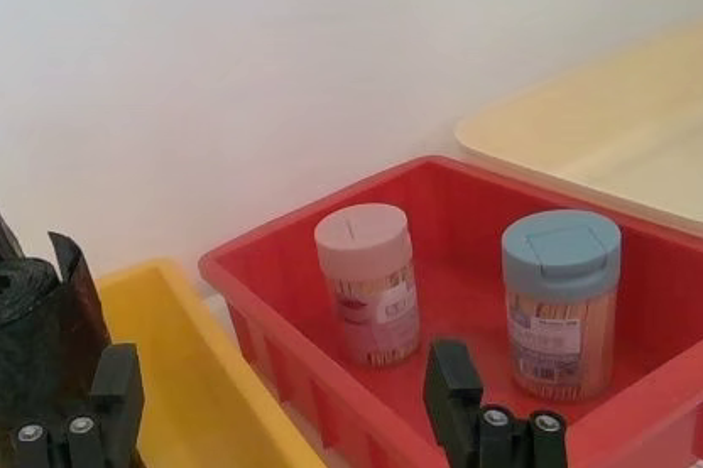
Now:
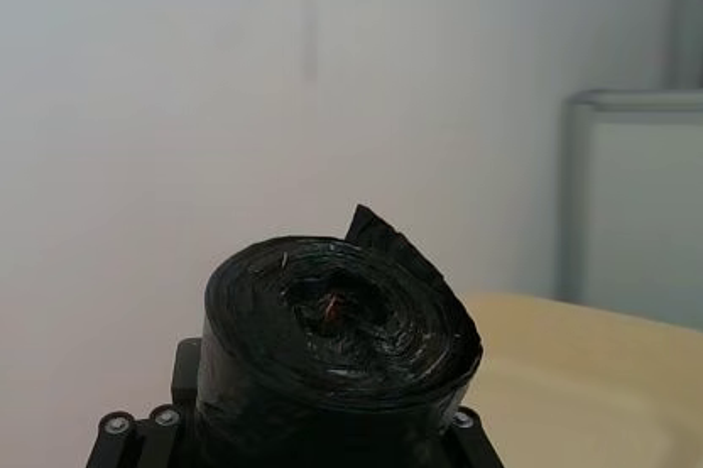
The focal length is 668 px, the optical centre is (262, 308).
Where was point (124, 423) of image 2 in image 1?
on the gripper
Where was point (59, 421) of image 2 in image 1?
[292, 73]
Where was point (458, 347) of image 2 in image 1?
on the gripper
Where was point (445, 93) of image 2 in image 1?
out of view
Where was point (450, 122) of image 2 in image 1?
out of view
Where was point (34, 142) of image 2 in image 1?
out of view
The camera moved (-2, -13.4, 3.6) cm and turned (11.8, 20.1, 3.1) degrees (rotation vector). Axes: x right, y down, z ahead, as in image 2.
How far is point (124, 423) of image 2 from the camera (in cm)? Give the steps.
Match in image 1: it moves with the camera, so can't triangulate
Estimated depth ≈ 15.2 cm
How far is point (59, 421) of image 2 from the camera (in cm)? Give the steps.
Match in image 1: (292, 73)
Lens distortion: small
Without the rotation = (292, 73) rotated by (-11.8, -20.1, -3.1) degrees = (45, 218)
Shift in y = 218 − 421 = -203 px
Pixels from centre = 218 − 308 = -90 px
Depth = (focal length × move down − pixels from centre × move ahead) / shift = (668 × (-13.4) − (-90) × 3.6) / (-203) = (-8951.2 − (-324)) / (-203) = -8627.2 / (-203) = 42.5 cm
